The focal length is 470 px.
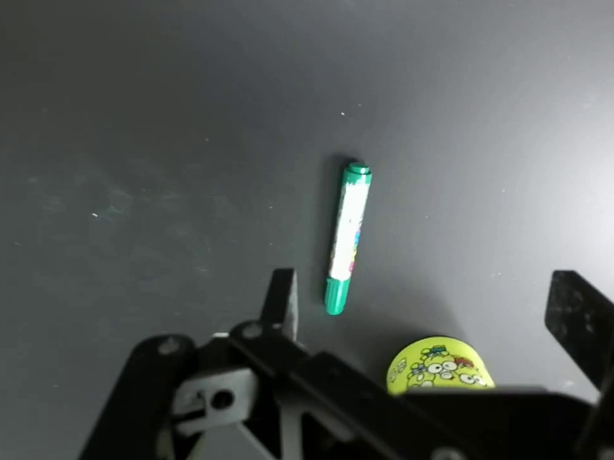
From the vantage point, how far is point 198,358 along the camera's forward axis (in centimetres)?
11.3

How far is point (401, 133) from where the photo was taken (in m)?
0.327

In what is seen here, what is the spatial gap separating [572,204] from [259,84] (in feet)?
0.805

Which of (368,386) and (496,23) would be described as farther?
(496,23)

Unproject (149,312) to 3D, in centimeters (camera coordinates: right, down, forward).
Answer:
(-12.6, 6.6, 38.7)

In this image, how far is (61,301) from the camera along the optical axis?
386mm

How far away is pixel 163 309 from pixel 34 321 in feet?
0.343

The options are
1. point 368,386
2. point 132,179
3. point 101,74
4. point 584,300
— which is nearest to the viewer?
point 368,386

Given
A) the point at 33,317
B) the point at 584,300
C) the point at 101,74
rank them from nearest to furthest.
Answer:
1. the point at 584,300
2. the point at 101,74
3. the point at 33,317

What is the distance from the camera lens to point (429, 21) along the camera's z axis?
301mm

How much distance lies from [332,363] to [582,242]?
1.082ft

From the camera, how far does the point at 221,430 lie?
430 millimetres

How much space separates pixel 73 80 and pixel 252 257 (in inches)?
6.74

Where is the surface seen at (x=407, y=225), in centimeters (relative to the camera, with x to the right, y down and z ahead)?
(7.7, -0.4, 35.2)

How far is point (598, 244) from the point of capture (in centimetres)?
35.1

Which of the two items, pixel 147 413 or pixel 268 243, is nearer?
pixel 147 413

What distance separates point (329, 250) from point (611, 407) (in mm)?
286

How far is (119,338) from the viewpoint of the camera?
0.397m

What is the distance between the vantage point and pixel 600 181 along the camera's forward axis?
0.333m

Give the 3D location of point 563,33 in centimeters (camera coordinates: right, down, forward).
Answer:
(16.9, -12.9, 29.9)

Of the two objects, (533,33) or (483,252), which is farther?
(483,252)

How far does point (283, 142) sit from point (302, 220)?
6.0cm

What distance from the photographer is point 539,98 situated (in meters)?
0.314
